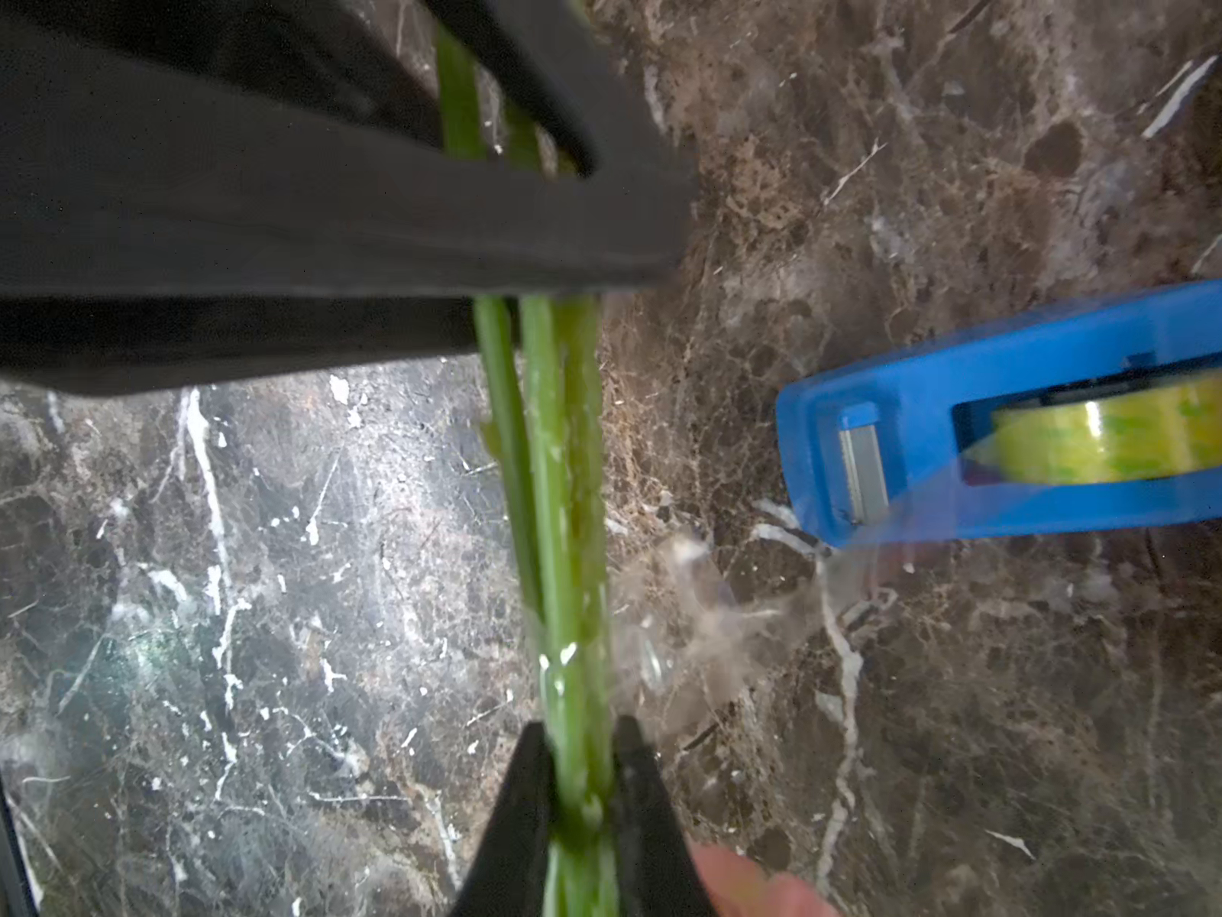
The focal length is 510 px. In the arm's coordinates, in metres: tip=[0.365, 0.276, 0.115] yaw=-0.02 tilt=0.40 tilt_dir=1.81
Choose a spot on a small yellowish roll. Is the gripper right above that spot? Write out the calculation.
Small yellowish roll: pixel (1161, 431)
Spot straight below the gripper: (585, 747)
Gap right in the picture ≈ 0.125 m
Gap up in the picture ≈ 0.055 m
Picture right, in the arm's axes = (cos(yaw), sin(yaw)) = (cos(-0.02), sin(-0.02)) = (1.000, -0.020)
Picture up, in the arm's axes = (-sin(yaw), cos(yaw)) = (0.020, 1.000)
Move = gap right · picture right + gap up · picture up = 0.125 · (1.000, -0.020) + 0.055 · (0.020, 1.000) = (0.126, 0.052) m
New position = tip + move = (0.365, 0.276) + (0.126, 0.052) = (0.491, 0.328) m
Length of the move = √(0.126² + 0.052²) = 0.136 m
Lined up (within 0.02 m)? 0.136 ≥ 0.02, so no
